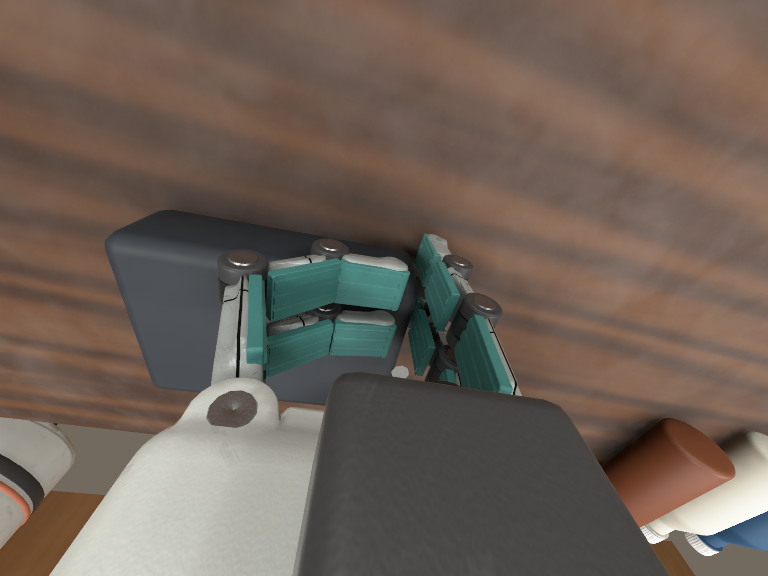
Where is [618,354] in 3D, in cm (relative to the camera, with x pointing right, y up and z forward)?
(18.2, -5.2, 21.8)

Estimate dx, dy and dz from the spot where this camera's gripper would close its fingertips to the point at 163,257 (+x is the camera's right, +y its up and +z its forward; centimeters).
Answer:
(-8.9, 0.8, -3.1)

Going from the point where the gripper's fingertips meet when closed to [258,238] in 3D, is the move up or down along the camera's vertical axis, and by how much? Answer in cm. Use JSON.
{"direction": "up", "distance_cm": 1.9}

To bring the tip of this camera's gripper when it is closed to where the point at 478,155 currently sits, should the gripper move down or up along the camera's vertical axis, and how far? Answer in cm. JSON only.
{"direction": "up", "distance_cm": 6.1}

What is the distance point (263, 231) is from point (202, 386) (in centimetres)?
9.7

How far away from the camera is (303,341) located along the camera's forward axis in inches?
4.37

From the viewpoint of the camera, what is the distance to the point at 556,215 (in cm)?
15.8

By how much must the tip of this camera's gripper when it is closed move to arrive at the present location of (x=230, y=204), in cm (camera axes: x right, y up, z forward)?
(-7.8, 4.0, 0.2)

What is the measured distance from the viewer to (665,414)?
0.860ft

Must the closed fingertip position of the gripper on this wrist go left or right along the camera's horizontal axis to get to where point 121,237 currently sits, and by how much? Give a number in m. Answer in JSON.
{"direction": "left", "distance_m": 0.105}

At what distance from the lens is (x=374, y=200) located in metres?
0.152

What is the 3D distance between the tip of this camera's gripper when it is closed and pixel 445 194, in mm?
58

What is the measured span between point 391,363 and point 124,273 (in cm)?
13.1

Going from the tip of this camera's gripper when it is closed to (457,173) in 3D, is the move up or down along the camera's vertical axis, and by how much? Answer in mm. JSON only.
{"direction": "up", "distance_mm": 54}

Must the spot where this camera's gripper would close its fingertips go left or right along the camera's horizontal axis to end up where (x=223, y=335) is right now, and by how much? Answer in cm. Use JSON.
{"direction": "left", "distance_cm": 3.5}

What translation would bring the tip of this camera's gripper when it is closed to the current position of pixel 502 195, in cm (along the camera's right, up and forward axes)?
(6.8, 4.5, 0.2)

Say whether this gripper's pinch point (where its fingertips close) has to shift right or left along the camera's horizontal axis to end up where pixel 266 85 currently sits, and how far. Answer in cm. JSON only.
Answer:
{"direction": "left", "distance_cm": 4.8}

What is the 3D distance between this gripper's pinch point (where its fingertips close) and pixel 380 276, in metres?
0.040

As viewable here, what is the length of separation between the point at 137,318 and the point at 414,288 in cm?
13.4

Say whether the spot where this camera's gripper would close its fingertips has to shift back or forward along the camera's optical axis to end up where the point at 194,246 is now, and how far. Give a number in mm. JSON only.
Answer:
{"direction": "back", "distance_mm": 28}
